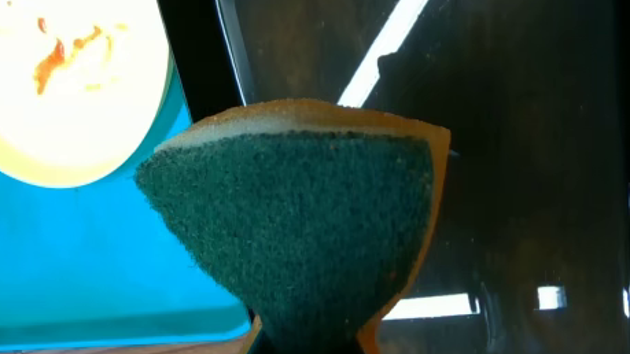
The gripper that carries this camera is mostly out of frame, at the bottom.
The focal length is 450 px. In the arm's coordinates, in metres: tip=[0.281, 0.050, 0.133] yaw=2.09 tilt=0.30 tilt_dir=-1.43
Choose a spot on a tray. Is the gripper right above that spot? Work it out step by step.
Tray: at (17, 266)
Spot straight below the gripper: (384, 162)
Offset right in the image ≈ -0.265 m
Offset up in the image ≈ -0.107 m
Image right, in the arm's axes = (cos(yaw), sin(yaw)) = (cos(2.09), sin(2.09)) = (-0.496, 0.868)
Image up, in the arm's axes = (-sin(yaw), cos(yaw)) = (-0.868, -0.496)
Move = offset right * image right + offset up * image up = -0.265 * (-0.496, 0.868) + (-0.107) * (-0.868, -0.496) = (0.224, -0.177) m
Target = tip + move = (0.281, 0.050) + (0.224, -0.177) = (0.505, -0.127) m
Length of the move = sqrt(0.224^2 + (-0.177)^2) = 0.285 m
Lined up (within 0.02 m)? 0.285 >= 0.02, so no
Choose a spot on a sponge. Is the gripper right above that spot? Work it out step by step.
Sponge: at (291, 190)
Spot straight below the gripper: (384, 162)
Offset right in the image ≈ 0.001 m
Offset up in the image ≈ 0.038 m, after correcting for the viewing angle (in raw pixels, the point is below the landing spot)
Image right, in the arm's axes = (cos(yaw), sin(yaw)) = (cos(2.09), sin(2.09)) = (-0.496, 0.868)
Image up, in the arm's axes = (-sin(yaw), cos(yaw)) = (-0.868, -0.496)
Move = offset right * image right + offset up * image up = 0.001 * (-0.496, 0.868) + 0.038 * (-0.868, -0.496) = (-0.033, -0.018) m
Target = tip + move = (0.281, 0.050) + (-0.033, -0.018) = (0.248, 0.032) m
Length of the move = sqrt((-0.033)^2 + (-0.018)^2) = 0.038 m
Lined up (within 0.02 m)? 0.038 >= 0.02, so no
